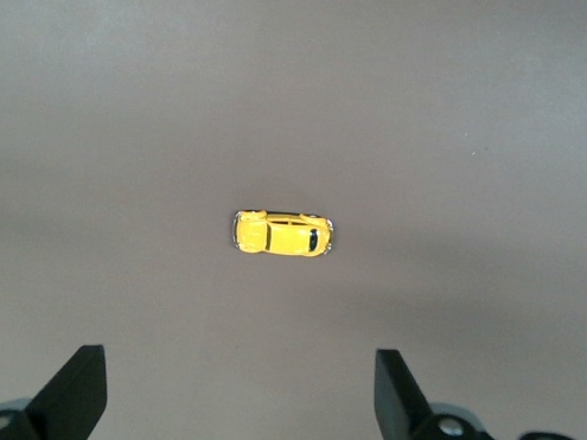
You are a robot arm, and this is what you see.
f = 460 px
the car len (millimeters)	112
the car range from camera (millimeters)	501
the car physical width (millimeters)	45
